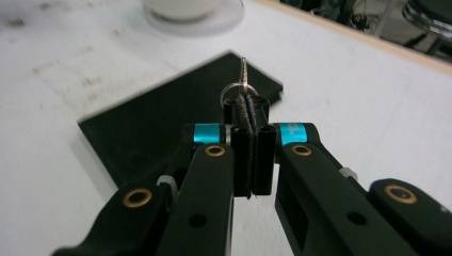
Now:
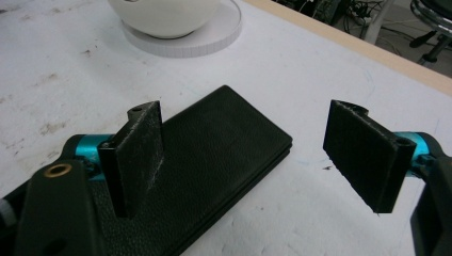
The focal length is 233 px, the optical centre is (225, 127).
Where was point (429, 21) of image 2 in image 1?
[420, 25]
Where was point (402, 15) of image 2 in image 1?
[399, 27]
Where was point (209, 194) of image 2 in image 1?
[216, 118]
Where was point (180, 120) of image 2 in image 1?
[193, 72]
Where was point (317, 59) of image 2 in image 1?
[307, 38]
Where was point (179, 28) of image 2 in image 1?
[192, 11]
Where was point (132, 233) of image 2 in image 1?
[157, 140]
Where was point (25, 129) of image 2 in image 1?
[69, 82]
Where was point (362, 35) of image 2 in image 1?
hidden
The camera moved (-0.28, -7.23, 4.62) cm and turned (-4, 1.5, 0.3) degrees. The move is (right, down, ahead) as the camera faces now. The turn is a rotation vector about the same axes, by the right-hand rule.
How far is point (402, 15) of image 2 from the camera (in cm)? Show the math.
In image 1: (399, 27)
Lens distortion: small
With the camera's turn undone = (399, 27) rotated by (4, -1.5, -0.3) degrees = (395, 8)
Shift in x = 395 − 402 = -7 px, too small to triangulate
Depth by eye ≈ 151.8 cm
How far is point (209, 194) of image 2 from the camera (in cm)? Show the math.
In image 1: (216, 118)
Lens distortion: small
With the camera's turn undone = (216, 118) rotated by (4, -1.5, -0.3) degrees = (210, 102)
Shift in y = 102 − 194 = -92 px
Pixels from centre = 102 − 127 = -25 px
Depth = (focal length × move down − pixels from centre × move ahead) ÷ shift = (233 × (-7.23) − (-25) × 4.62) ÷ (-92) = (-1684.59 − (-115.5)) ÷ (-92) = -1569.09 ÷ (-92) = 17.1 cm
